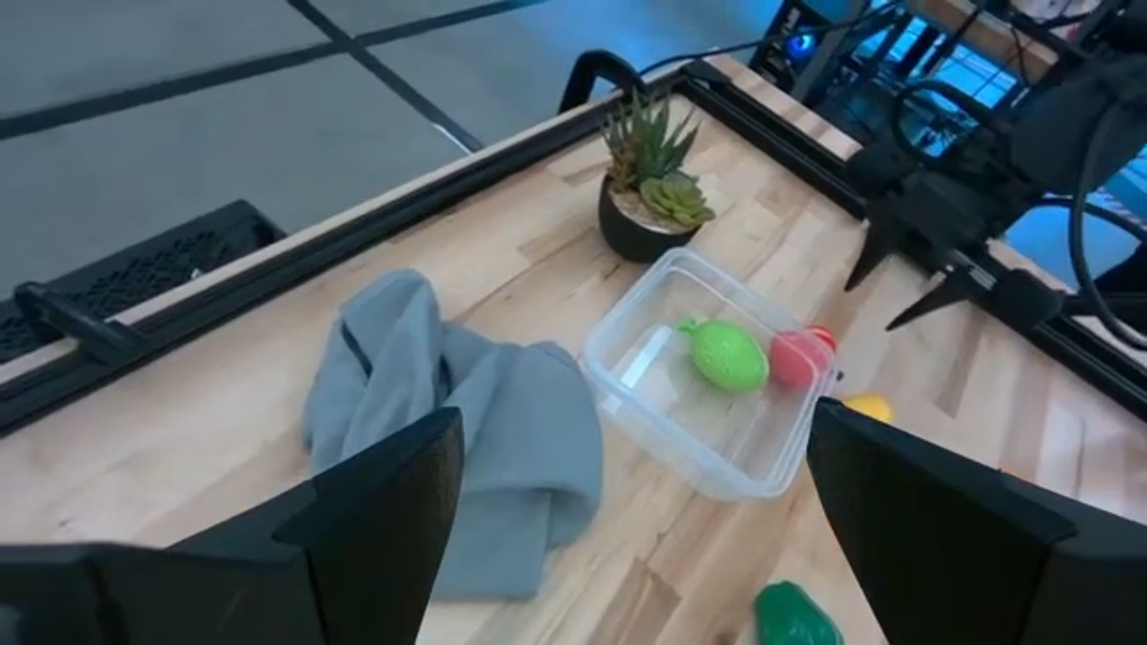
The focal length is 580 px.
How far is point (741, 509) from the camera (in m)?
0.44
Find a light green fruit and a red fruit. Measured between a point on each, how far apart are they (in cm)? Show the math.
Light green fruit: at (730, 361), depth ≈ 47.4 cm
Red fruit: at (798, 352), depth ≈ 48.8 cm
Gap across the image ≈ 6.2 cm
Depth gap = 48.8 - 47.4 = 1.4 cm
Distance = √(gap across the image² + depth gap²) = √(6.2² + 1.4²) = 6.4 cm
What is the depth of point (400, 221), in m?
0.50
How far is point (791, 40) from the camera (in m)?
2.50
